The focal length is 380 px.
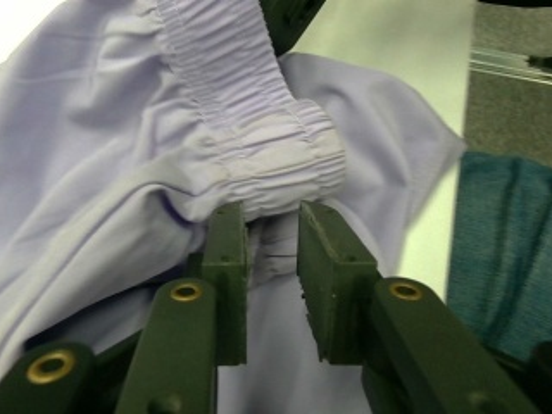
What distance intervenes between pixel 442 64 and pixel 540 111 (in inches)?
42.88

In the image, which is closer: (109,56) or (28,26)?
(109,56)

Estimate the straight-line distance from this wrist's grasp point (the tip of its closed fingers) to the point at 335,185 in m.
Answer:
0.027

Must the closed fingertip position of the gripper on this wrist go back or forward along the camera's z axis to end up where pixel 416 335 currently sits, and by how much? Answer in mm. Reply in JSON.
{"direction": "back", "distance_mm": 54}

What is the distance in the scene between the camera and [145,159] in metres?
0.130

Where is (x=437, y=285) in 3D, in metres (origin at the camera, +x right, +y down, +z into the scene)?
(0.065, 0.032, 0.158)

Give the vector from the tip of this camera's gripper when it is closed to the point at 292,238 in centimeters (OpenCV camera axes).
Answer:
(0.7, 0.3, 1.7)

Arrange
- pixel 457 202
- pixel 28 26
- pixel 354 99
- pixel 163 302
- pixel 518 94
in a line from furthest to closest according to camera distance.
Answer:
1. pixel 518 94
2. pixel 457 202
3. pixel 28 26
4. pixel 354 99
5. pixel 163 302

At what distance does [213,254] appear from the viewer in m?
0.078

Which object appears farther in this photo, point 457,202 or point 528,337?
point 457,202

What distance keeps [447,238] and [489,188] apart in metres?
0.141

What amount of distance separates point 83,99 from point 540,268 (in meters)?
0.276

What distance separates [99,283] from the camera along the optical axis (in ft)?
0.334

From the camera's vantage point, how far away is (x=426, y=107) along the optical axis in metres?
0.168

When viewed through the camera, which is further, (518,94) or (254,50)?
(518,94)

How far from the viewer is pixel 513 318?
243 millimetres

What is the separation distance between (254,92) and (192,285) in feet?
0.273

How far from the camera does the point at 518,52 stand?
1179 millimetres

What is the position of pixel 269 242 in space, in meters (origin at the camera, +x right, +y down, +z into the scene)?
(-0.002, 0.012, 0.131)

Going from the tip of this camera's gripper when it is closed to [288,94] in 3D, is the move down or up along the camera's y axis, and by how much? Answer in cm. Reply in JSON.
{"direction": "up", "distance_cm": 4.8}

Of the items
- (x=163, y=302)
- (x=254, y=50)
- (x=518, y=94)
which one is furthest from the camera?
(x=518, y=94)

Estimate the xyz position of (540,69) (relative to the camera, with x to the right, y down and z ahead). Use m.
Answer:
(0.759, -0.395, 1.148)

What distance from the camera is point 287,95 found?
13.3cm

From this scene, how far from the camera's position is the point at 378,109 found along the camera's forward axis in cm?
16.3

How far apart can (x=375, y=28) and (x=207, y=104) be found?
0.141 m

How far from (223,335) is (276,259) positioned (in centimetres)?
5.7

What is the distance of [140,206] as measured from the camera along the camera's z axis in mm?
104
